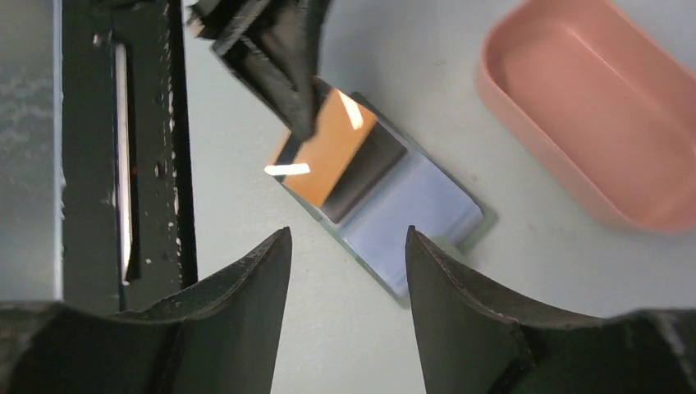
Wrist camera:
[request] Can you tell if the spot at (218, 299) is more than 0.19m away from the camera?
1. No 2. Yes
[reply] 1
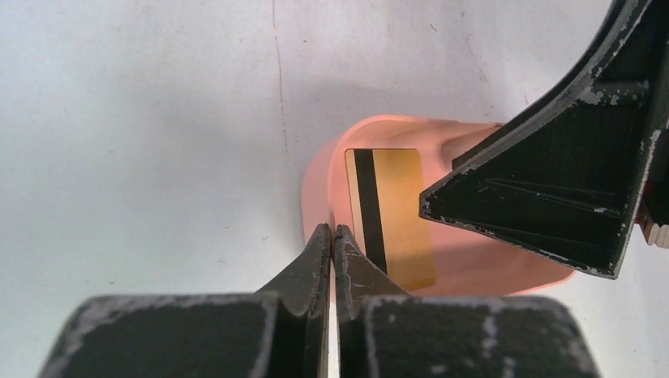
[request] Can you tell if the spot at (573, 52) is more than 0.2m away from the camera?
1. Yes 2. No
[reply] 1
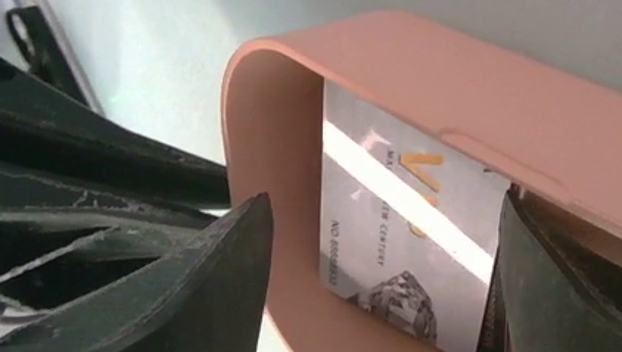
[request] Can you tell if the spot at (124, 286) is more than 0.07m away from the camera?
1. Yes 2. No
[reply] 1
